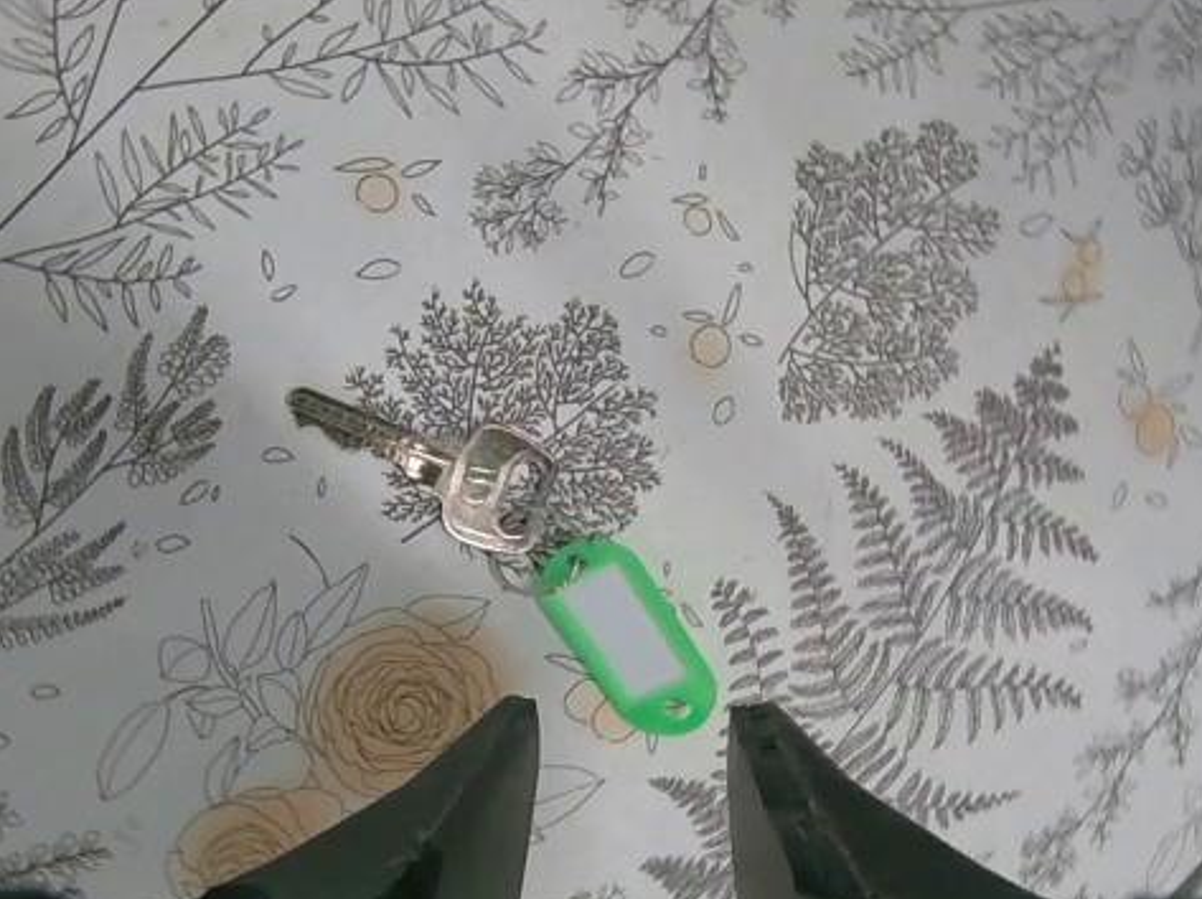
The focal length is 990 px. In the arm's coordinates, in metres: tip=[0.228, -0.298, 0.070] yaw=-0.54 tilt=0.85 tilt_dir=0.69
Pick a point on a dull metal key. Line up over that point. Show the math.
Dull metal key: pixel (496, 516)
Spot straight below the gripper: (530, 666)
Gap right in the picture: about -0.007 m
Gap up in the picture: about 0.031 m
Picture right, in the arm's axes = (cos(yaw), sin(yaw)) = (cos(-0.54), sin(-0.54)) = (0.858, -0.514)
Picture up, in the arm's axes = (-sin(yaw), cos(yaw)) = (0.514, 0.858)
Move = gap right * picture right + gap up * picture up = -0.007 * (0.858, -0.514) + 0.031 * (0.514, 0.858) = (0.010, 0.030) m
Target = tip + move = (0.228, -0.298) + (0.010, 0.030) = (0.238, -0.268) m
Distance to move = sqrt(0.010^2 + 0.030^2) = 0.032 m
Lined up already (within 0.02 m)? 0.032 >= 0.02, so no
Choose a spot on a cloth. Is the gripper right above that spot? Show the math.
Cloth: pixel (987, 331)
Spot straight below the gripper: (530, 666)
Gap right in the picture: about 0.108 m
Gap up in the picture: about 0.074 m
Picture right, in the arm's axes = (cos(yaw), sin(yaw)) = (cos(-0.54), sin(-0.54)) = (0.858, -0.514)
Picture up, in the arm's axes = (-sin(yaw), cos(yaw)) = (0.514, 0.858)
Move = gap right * picture right + gap up * picture up = 0.108 * (0.858, -0.514) + 0.074 * (0.514, 0.858) = (0.131, 0.008) m
Target = tip + move = (0.228, -0.298) + (0.131, 0.008) = (0.359, -0.290) m
Distance to move = sqrt(0.131^2 + 0.008^2) = 0.131 m
Lined up (within 0.02 m)? 0.131 >= 0.02, so no
